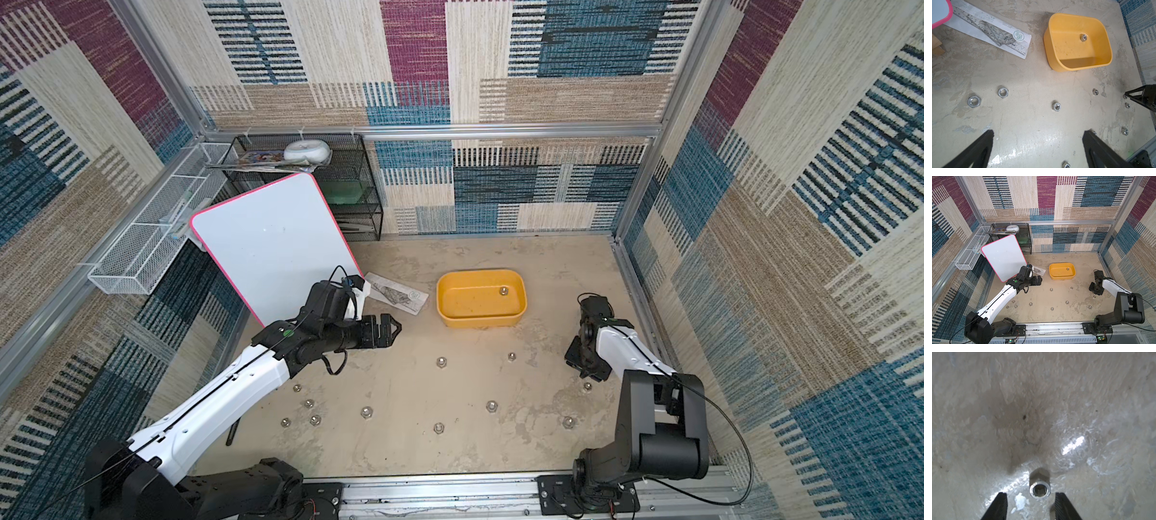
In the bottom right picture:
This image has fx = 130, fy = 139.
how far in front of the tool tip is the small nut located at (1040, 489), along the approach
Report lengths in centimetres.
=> 1.5 centimetres.
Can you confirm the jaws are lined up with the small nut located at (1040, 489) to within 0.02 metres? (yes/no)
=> Yes.
